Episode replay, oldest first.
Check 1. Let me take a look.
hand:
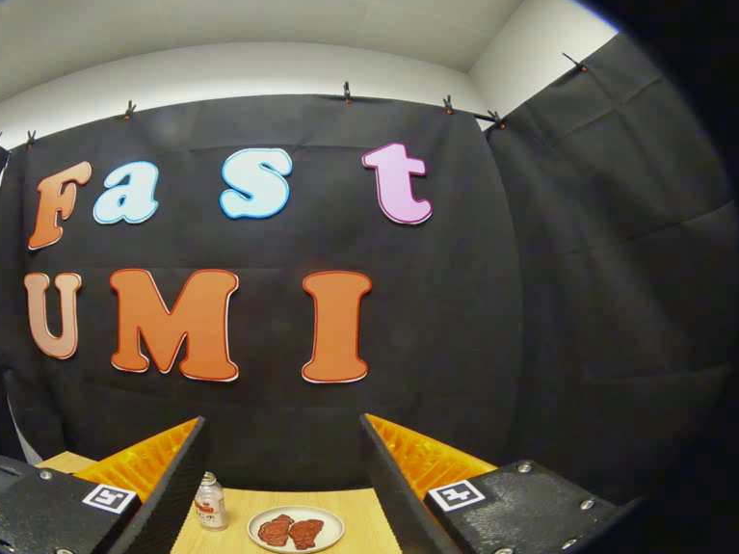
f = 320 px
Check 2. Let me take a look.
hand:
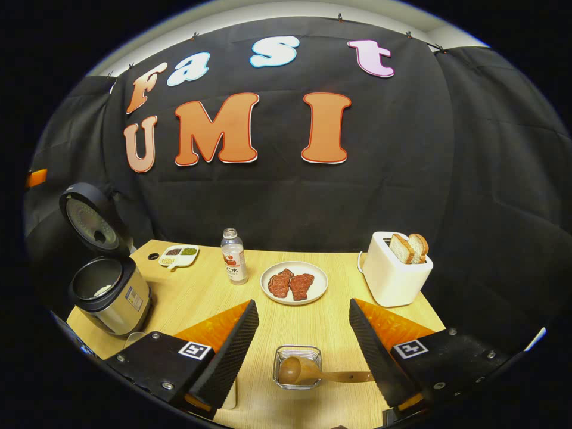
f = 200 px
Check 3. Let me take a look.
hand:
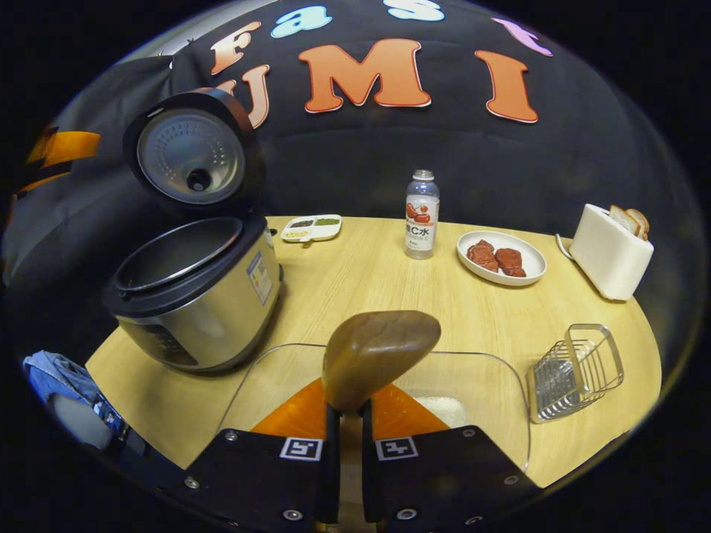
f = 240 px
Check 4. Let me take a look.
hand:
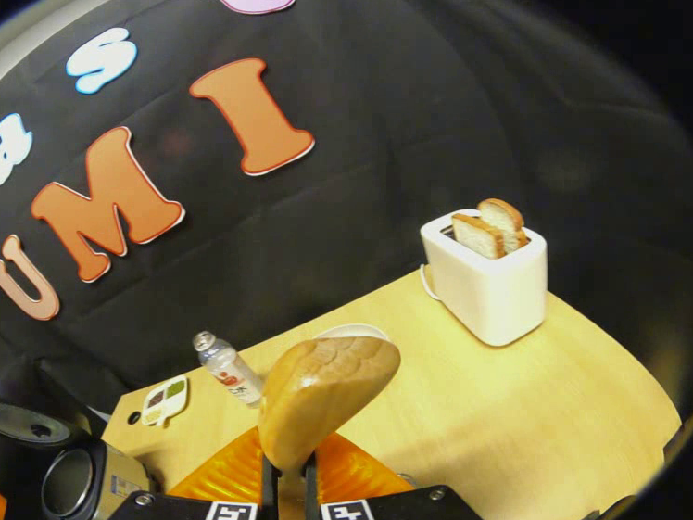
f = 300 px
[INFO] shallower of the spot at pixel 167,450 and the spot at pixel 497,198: the spot at pixel 167,450
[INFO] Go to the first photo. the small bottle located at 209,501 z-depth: 35 cm
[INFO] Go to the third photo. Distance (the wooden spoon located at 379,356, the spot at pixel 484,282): 37 cm
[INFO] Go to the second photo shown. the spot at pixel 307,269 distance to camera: 57 cm
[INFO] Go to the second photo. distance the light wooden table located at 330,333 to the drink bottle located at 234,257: 32 cm
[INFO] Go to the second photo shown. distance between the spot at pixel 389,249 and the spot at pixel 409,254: 6 cm
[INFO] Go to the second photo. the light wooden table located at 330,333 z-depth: 33 cm
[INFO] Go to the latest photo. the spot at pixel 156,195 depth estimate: 50 cm
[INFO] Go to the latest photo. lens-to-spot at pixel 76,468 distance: 19 cm
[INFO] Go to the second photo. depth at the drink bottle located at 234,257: 48 cm
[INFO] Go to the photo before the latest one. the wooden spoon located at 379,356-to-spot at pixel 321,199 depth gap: 63 cm
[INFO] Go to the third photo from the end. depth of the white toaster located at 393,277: 35 cm
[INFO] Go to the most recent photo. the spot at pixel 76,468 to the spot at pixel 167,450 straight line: 22 cm
